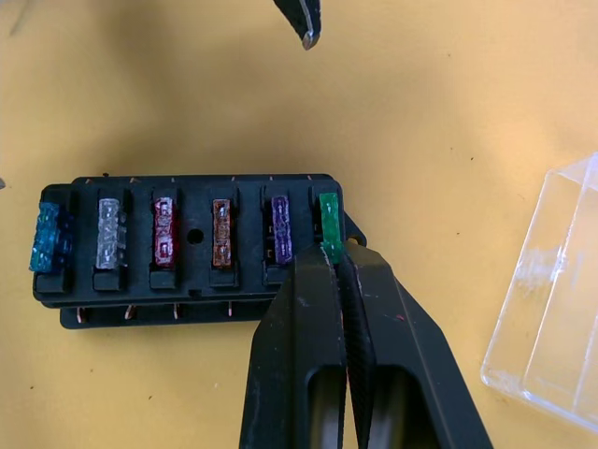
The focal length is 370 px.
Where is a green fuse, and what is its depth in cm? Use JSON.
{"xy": [333, 247], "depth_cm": 10.4}
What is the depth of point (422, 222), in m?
0.139
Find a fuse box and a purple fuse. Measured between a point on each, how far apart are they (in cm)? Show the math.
Fuse box: pixel (169, 250), depth: about 10.4 cm
Purple fuse: pixel (281, 220), depth: about 10.8 cm
Offset across the image: about 3.3 cm
Depth offset = 10.8 - 10.4 = 0.4 cm
Total distance = sqrt(offset across the image^2 + depth offset^2) = sqrt(3.3^2 + 0.4^2) = 3.3 cm
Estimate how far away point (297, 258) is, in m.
0.088
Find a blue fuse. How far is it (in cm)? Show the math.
Position in the image: (52, 242)
Edges: (48, 272), (59, 205)
Size in the image = sqrt((59 - 48)^2 + (272 - 205)^2) = 68 px
True size: about 1.8 cm
Distance = focal length * true size / size in the image = 370 * 1.8 / 68 = 9.8 cm
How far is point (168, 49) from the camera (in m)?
0.148
